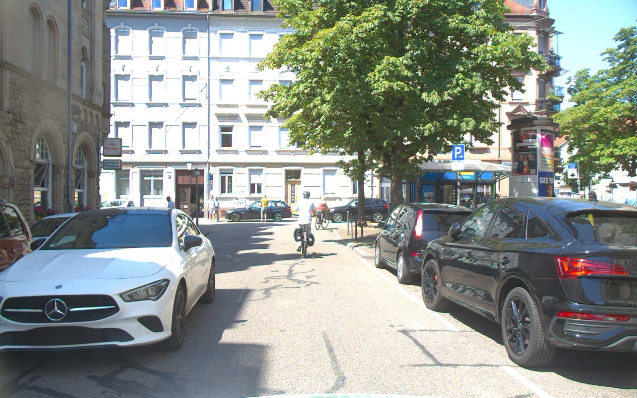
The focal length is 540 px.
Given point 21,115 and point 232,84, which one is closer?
point 21,115

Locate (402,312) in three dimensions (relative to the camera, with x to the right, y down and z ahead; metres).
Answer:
(1.10, 1.56, 7.48)

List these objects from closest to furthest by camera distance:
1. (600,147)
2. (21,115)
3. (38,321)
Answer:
(38,321)
(21,115)
(600,147)

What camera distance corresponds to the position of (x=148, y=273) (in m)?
5.09

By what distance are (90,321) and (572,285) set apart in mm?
4200

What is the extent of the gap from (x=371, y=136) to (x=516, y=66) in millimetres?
5322

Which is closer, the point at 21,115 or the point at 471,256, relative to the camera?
the point at 471,256

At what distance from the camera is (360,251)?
54.0 feet

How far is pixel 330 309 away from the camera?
25.6 ft

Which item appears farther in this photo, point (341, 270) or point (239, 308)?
point (341, 270)

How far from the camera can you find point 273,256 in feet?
50.3

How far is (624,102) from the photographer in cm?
2825

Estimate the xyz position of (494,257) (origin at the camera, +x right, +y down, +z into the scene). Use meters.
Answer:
(1.92, 0.66, 6.01)

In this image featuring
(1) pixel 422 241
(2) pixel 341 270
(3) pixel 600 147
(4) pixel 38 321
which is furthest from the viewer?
(3) pixel 600 147

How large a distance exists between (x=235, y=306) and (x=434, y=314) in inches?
114

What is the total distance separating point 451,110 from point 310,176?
28.1 meters

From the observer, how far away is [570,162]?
90.5 feet

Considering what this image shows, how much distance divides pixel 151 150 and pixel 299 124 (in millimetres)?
21898

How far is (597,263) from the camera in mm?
4527

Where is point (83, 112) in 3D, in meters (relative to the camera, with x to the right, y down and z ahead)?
(-9.83, -3.24, 21.89)

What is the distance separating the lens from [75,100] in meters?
20.9

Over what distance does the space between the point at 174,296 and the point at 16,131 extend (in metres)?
14.2

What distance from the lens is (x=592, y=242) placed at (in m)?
4.71
